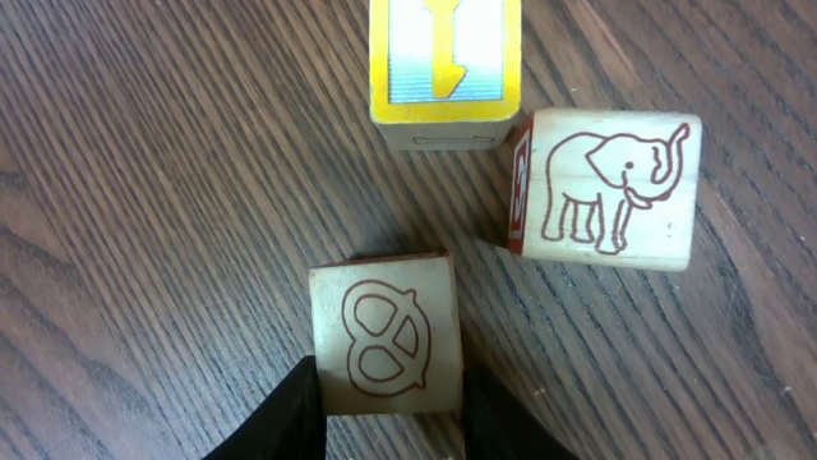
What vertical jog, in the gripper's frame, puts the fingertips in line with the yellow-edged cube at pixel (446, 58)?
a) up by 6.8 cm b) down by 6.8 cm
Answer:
a) up by 6.8 cm
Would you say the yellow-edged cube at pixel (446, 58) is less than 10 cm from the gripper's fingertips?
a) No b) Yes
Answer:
b) Yes
